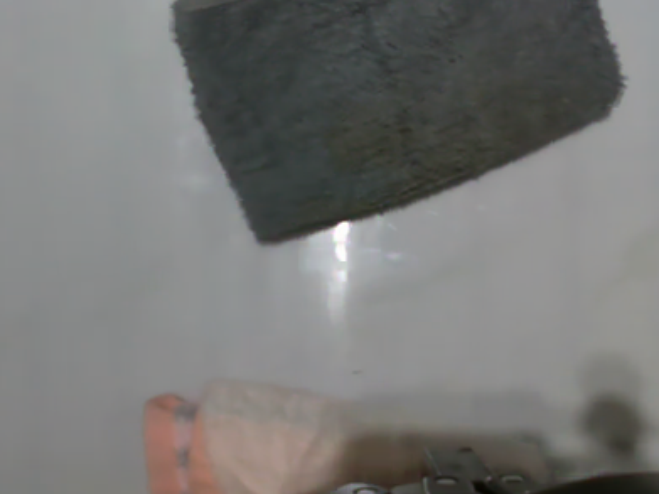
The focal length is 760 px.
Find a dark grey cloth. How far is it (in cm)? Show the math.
Pixel: (380, 88)
Endpoints: (204, 126), (599, 13)
Span in the image = √((599 - 204)² + (126 - 13)²) = 411 px
Real span ≈ 18.5 cm
Distance from the camera = focal length · real span / span in the image = 760 · 18.5 / 411 = 34.2 cm
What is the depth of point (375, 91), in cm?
35.0
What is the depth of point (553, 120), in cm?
35.9
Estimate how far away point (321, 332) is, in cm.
38.7
